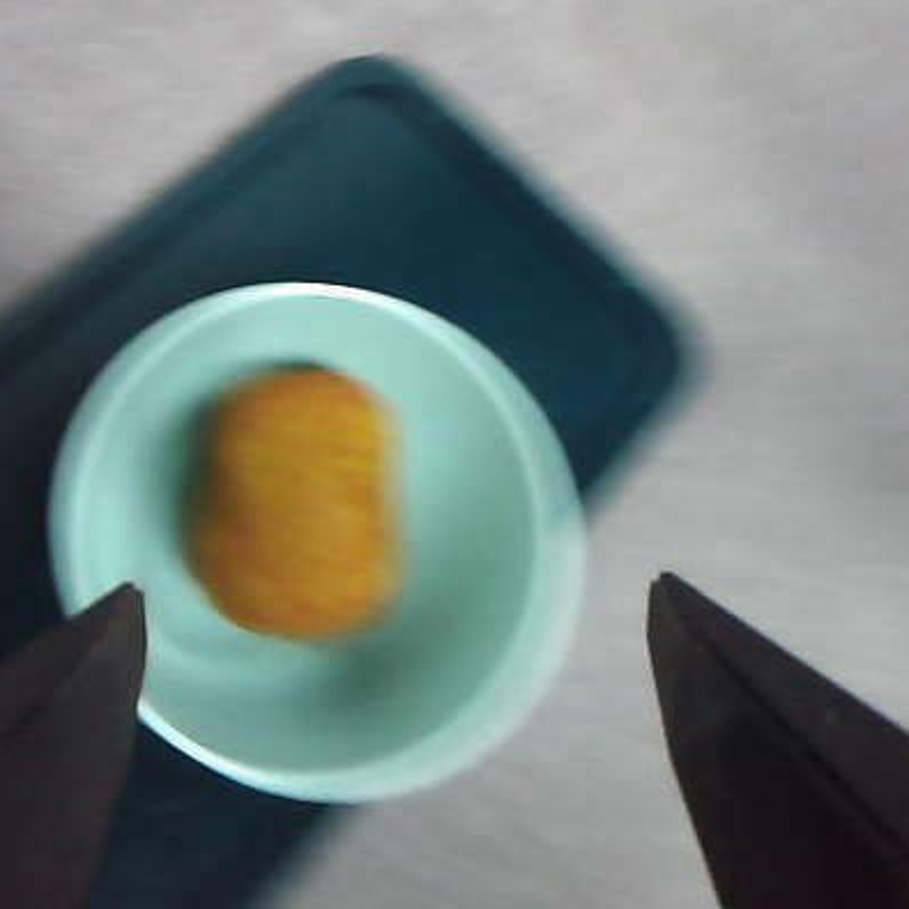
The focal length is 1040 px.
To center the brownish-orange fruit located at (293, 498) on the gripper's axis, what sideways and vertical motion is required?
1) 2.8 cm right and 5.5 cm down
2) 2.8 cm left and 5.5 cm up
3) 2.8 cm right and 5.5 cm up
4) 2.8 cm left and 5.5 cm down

4

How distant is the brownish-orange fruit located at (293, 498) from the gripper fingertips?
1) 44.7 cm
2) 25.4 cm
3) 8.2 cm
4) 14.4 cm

4

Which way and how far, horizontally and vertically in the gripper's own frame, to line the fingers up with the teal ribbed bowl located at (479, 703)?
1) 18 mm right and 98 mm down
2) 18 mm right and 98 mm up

1

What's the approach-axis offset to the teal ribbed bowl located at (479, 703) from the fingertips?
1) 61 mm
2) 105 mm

2

